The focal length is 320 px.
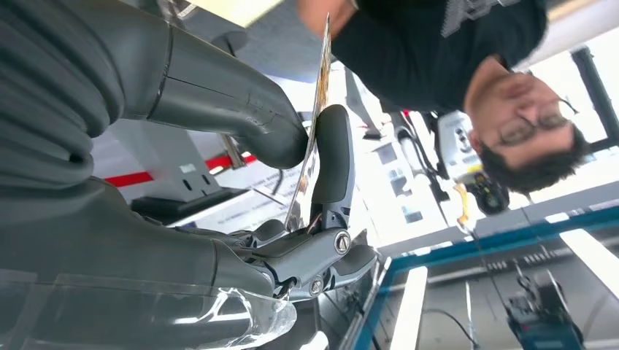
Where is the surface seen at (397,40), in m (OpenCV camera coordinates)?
(0.199, -0.310, 0.699)

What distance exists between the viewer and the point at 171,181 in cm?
112.2

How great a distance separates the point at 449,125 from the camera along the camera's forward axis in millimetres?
1675

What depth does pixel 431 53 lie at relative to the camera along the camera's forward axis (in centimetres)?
70.3

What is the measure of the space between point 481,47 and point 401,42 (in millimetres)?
186

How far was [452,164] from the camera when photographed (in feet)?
5.55

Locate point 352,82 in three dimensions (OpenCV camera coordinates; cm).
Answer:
(49.7, -110.9, 358.5)

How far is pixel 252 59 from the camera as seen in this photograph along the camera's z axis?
8.796 ft

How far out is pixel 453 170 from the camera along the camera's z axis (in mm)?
1698

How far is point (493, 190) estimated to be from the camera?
1770mm

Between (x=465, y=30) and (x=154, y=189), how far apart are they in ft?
3.60

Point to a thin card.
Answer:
(313, 123)

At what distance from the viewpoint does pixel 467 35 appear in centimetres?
70.3

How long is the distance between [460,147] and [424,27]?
1.12 metres
